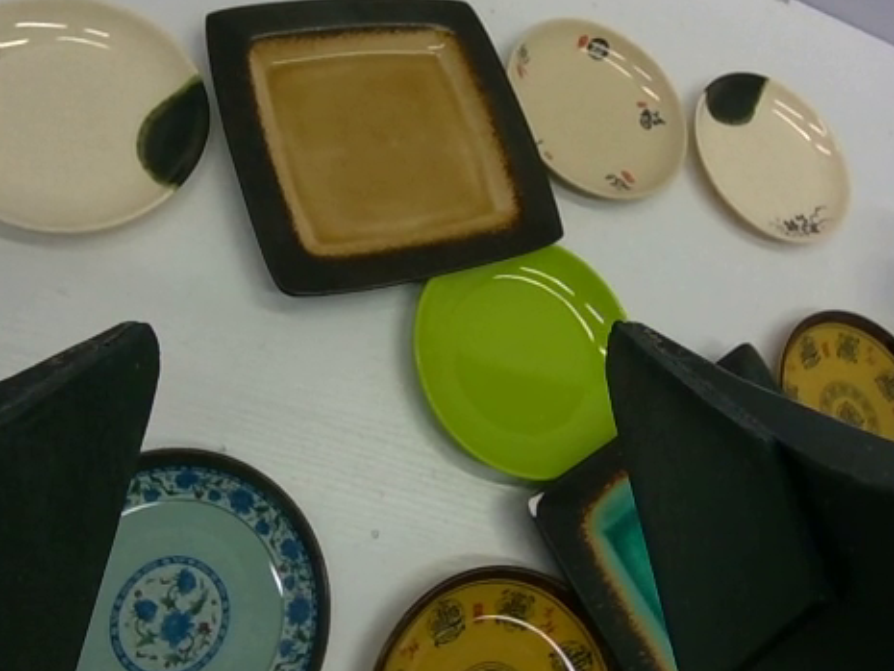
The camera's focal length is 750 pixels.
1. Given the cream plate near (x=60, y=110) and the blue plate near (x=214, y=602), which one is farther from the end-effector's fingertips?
The cream plate
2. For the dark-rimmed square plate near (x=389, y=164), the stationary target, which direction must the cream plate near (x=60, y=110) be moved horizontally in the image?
Right
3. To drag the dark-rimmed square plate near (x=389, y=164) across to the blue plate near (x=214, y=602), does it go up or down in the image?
Down
